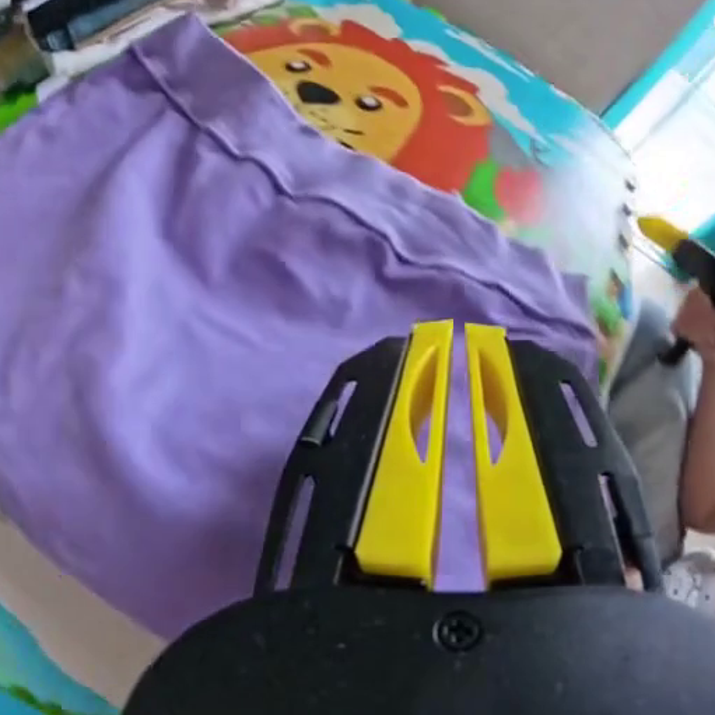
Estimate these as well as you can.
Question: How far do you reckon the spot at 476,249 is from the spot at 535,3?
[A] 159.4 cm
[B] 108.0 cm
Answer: A

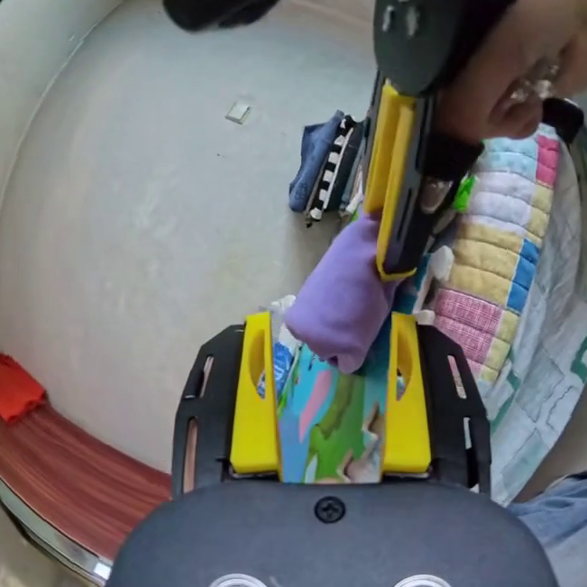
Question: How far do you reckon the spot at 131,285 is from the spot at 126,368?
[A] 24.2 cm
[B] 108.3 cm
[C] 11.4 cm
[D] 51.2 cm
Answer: D

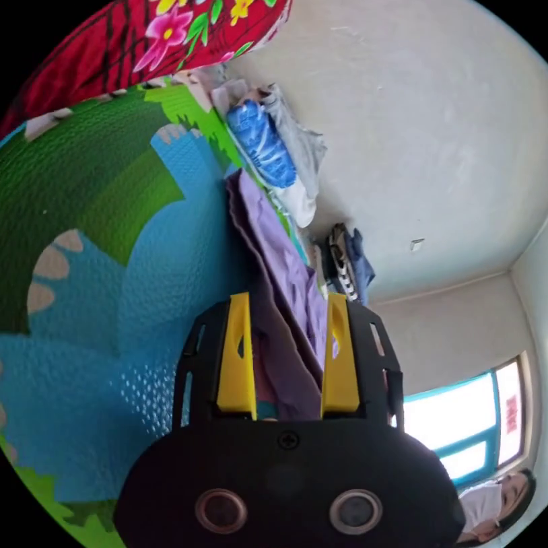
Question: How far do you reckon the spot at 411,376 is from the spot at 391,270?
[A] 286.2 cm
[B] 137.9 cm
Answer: B

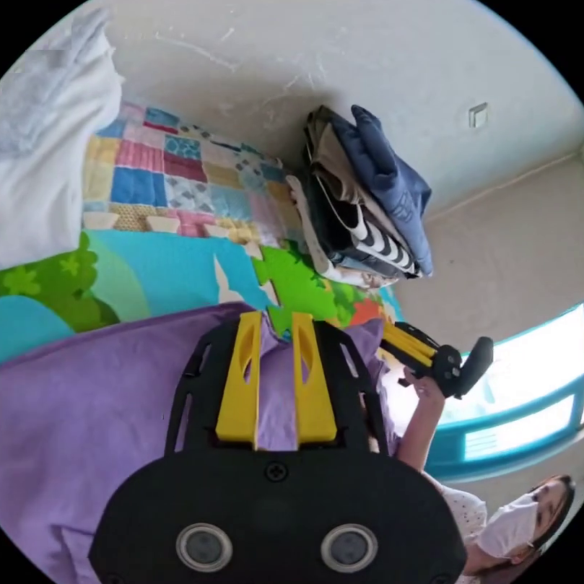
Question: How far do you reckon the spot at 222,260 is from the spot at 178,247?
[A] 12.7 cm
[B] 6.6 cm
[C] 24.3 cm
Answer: B

